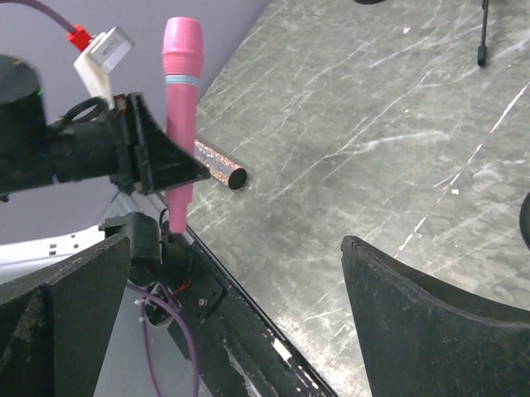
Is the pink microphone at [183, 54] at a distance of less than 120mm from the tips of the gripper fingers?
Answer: no
